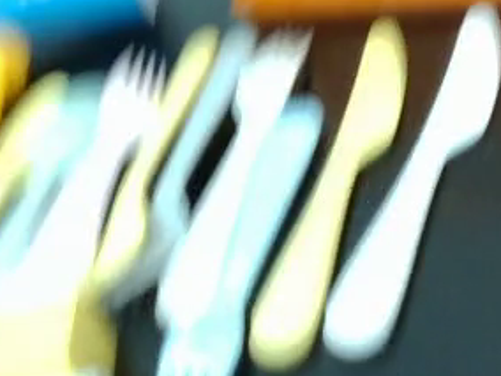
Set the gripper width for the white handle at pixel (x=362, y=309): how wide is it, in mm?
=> 21 mm
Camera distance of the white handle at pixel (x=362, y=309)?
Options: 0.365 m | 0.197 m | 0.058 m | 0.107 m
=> 0.365 m
